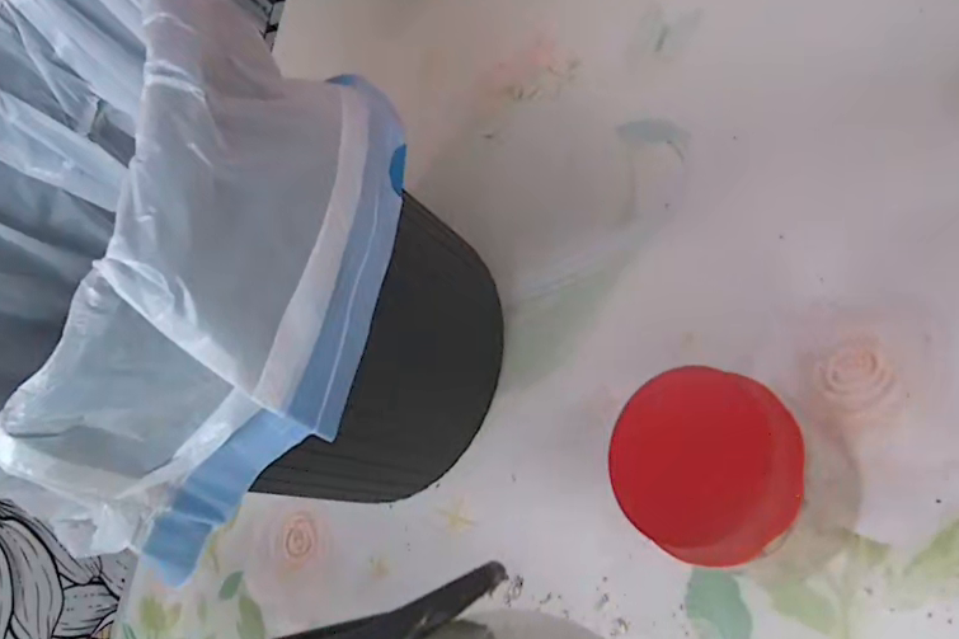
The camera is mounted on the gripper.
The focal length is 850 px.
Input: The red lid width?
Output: ~2.9 inches
